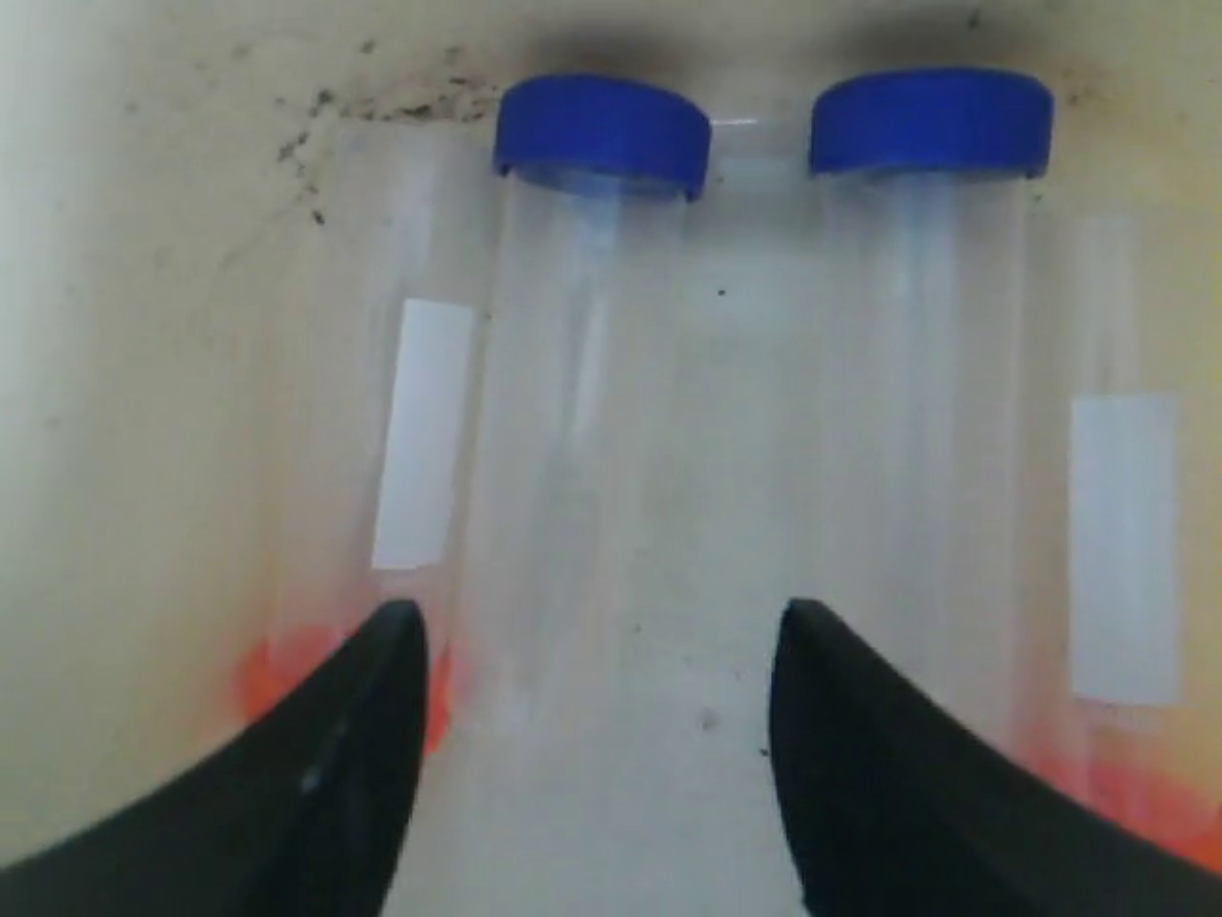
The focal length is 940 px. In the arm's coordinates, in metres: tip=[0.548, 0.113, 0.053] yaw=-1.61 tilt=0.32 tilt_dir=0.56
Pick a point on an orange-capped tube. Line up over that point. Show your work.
Orange-capped tube: at (411, 438)
Going straight down, the gripper lands at: (647, 580)
Offset right in the image ≈ -0.039 m
Offset up in the image ≈ 0.024 m
Image right, in the arm's axes = (cos(yaw), sin(yaw)) = (cos(-1.61), sin(-1.61)) = (-0.039, -0.999)
Image up, in the arm's axes = (-sin(yaw), cos(yaw)) = (0.999, -0.039)
Move = offset right · image right + offset up · image up = -0.039 · (-0.039, -0.999) + 0.024 · (0.999, -0.039) = (0.025, 0.038) m
Goal = tip + move = (0.548, 0.113) + (0.025, 0.038) = (0.573, 0.151) m
Length of the move = √(0.025² + 0.038²) = 0.045 m
Lined up already (within 0.02 m)? 0.045 ≥ 0.02, so no
